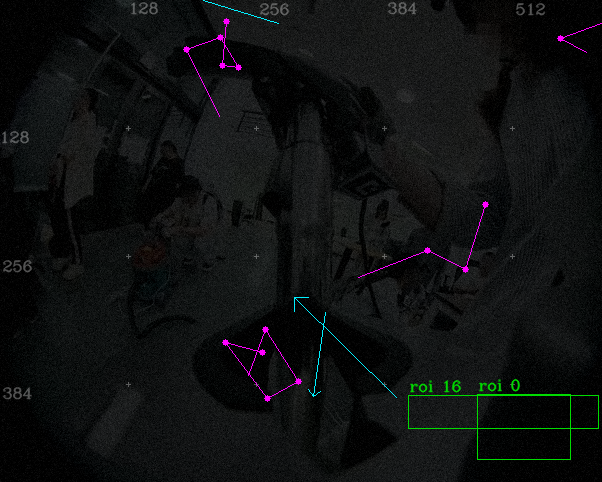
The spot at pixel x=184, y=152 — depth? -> The spot at pixel x=184, y=152 sits about 243cm away.
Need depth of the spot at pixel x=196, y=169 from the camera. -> Looks like 276cm.
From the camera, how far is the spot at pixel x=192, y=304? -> Its depth is about 94cm.
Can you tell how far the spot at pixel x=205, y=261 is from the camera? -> Estimated at 146cm.
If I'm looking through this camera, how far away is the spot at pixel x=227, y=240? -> Depth: 272cm.
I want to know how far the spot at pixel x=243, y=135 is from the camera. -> 351cm, roughly.
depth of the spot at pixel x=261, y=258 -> Roughly 239cm.
